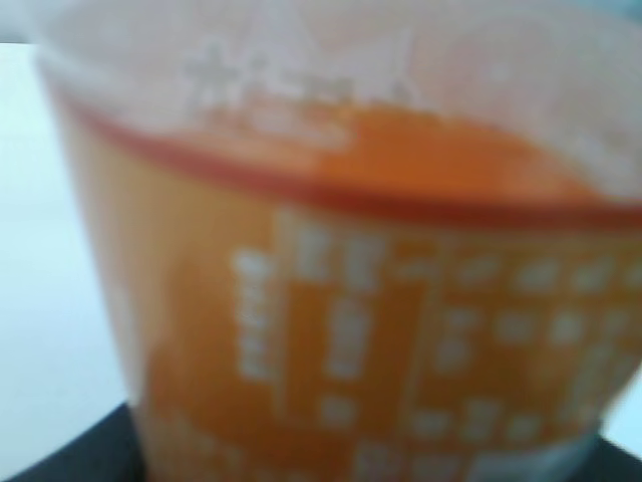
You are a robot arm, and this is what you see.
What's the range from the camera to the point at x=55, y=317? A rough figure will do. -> 22 centimeters
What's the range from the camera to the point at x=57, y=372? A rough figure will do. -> 20 centimeters
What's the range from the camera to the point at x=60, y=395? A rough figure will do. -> 19 centimeters
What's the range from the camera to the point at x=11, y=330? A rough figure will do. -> 21 centimeters
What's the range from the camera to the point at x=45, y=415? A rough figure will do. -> 19 centimeters
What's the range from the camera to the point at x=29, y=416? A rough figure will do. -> 18 centimeters
